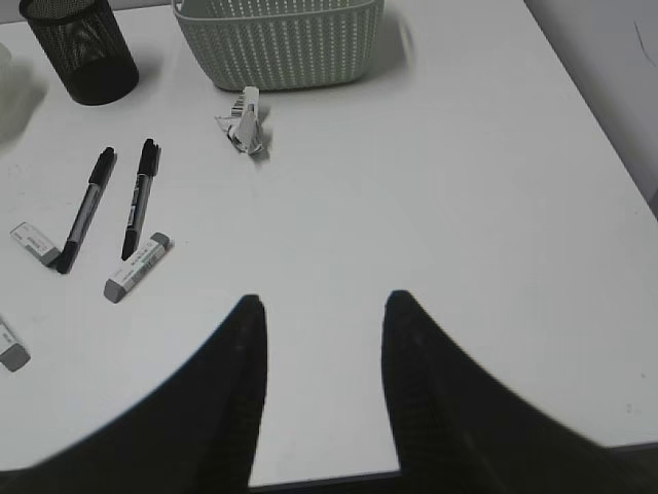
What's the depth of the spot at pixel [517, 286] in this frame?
The z-distance from the camera to the spot at pixel [517, 286] is 36.3 cm.
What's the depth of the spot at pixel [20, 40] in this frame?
The z-distance from the camera to the spot at pixel [20, 40] is 60.1 cm.
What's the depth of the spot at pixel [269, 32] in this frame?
The z-distance from the camera to the spot at pixel [269, 32] is 45.4 cm.
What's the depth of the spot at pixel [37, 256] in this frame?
The z-distance from the camera to the spot at pixel [37, 256] is 39.9 cm.
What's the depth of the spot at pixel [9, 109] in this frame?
The z-distance from the camera to the spot at pixel [9, 109] is 52.6 cm.
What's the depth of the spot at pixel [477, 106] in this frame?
The z-distance from the camera to the spot at pixel [477, 106] is 47.9 cm.
